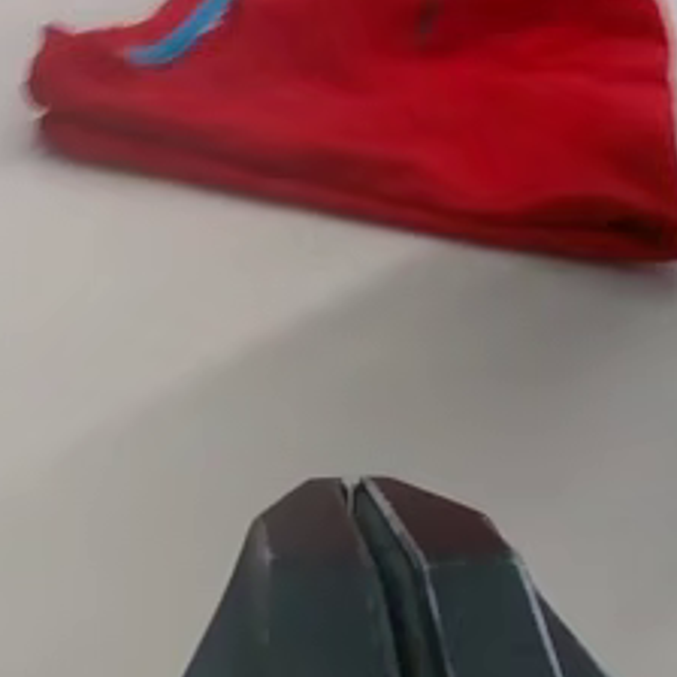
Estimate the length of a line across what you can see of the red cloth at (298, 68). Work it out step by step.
Physical size ≈ 23.5 cm
Endpoints: (34, 68), (666, 68)
Size in the image = 666 − 34 = 632 px
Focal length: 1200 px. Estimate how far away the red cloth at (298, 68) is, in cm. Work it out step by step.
Distance = focal length × physical size / size in the image = 1200 × 23.5 / 632 = 44.6 cm
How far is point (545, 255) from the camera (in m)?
0.37
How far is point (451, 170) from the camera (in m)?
0.39
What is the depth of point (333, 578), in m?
0.07
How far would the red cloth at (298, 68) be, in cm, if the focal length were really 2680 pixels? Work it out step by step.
Distance = focal length × physical size / size in the image = 2680 × 23.5 / 632 = 99.7 cm
